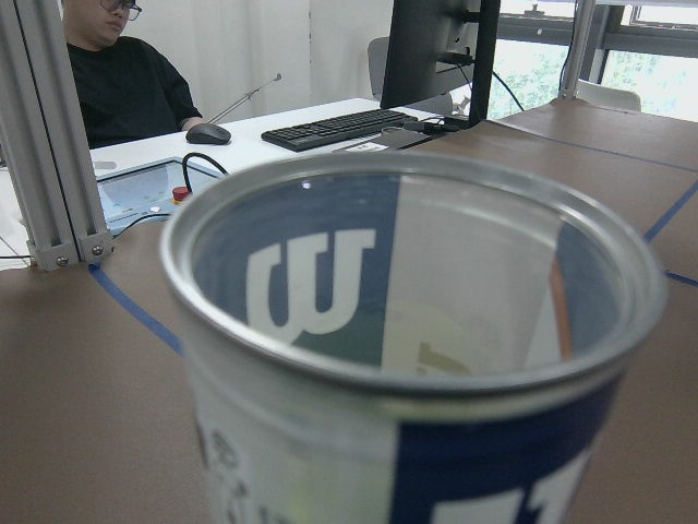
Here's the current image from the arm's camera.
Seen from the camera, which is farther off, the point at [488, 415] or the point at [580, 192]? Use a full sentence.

Given the point at [488, 415] and the point at [580, 192], the farther one from the lens is the point at [580, 192].

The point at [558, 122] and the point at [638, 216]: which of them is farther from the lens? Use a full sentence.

In terms of distance to the camera, between the point at [558, 122] and the point at [638, 216] the larger belongs to the point at [558, 122].

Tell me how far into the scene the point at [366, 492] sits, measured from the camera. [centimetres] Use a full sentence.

The estimated depth of the point at [366, 492] from the camera is 10.8 centimetres.

